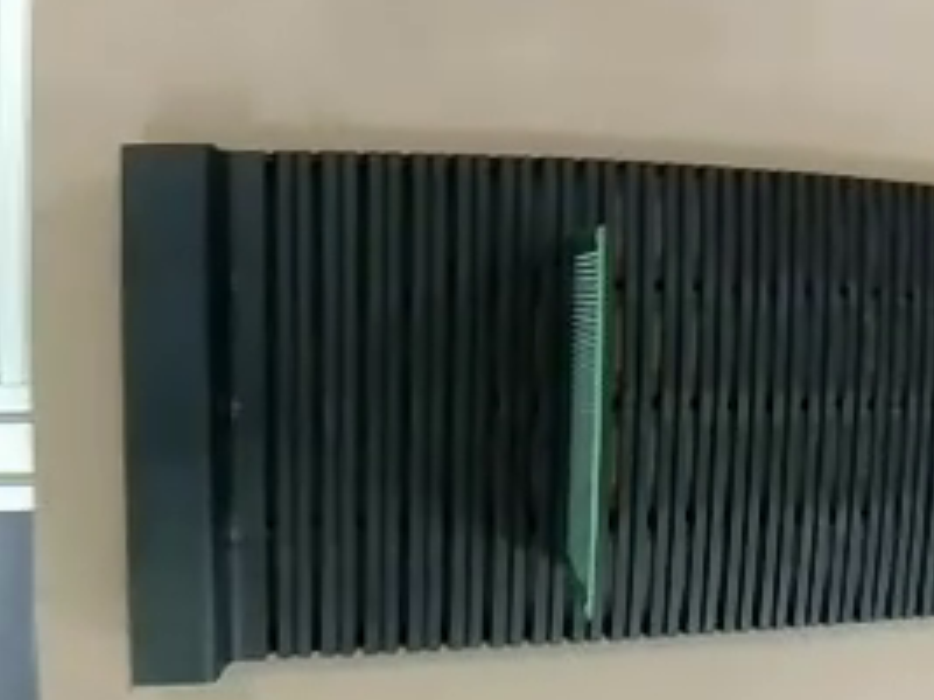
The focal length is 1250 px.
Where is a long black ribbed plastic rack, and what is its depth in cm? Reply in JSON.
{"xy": [900, 400], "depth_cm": 46.7}
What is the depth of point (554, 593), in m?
0.456
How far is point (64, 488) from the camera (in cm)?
44.1
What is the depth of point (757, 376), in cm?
45.5
